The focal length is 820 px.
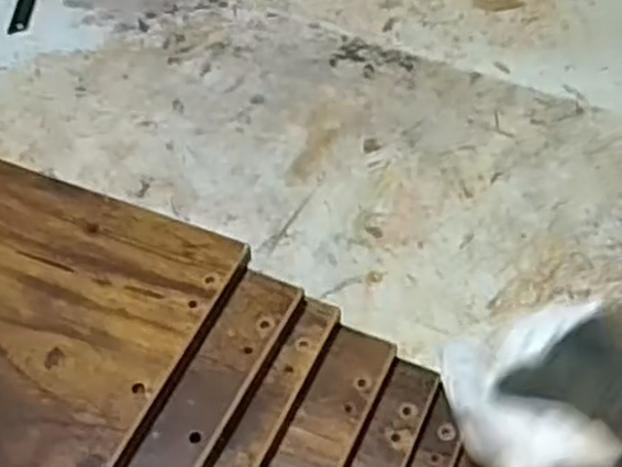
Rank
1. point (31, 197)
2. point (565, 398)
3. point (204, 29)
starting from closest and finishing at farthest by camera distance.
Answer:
point (565, 398), point (31, 197), point (204, 29)

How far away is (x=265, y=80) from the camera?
678mm

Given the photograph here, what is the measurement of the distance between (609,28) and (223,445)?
0.585m

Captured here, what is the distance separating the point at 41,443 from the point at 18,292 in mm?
80

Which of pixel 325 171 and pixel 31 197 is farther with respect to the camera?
pixel 325 171

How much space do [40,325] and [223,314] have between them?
8.2 cm

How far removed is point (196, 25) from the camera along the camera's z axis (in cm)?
72.5

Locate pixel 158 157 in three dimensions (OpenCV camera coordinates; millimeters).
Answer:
(-113, -56, 619)

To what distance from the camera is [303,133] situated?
2.092 feet

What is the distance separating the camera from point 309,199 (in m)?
0.590

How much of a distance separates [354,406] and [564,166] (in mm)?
314

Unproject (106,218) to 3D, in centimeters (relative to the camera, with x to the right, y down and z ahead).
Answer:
(-10.2, -0.7, 41.3)

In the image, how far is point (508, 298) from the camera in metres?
0.534

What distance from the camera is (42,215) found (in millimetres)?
413

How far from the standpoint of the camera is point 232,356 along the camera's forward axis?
37.3 cm

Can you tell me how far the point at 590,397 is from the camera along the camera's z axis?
33.0cm

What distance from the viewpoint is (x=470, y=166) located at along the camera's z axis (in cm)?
61.2

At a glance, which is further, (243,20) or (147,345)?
(243,20)

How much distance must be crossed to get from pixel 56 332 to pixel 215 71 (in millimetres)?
363

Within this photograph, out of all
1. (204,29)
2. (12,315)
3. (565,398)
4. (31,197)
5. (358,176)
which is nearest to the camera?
(565,398)

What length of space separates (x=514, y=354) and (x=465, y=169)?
241 mm

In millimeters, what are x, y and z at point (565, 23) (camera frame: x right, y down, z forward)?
(235, -193, 762)

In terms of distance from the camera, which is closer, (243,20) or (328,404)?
(328,404)
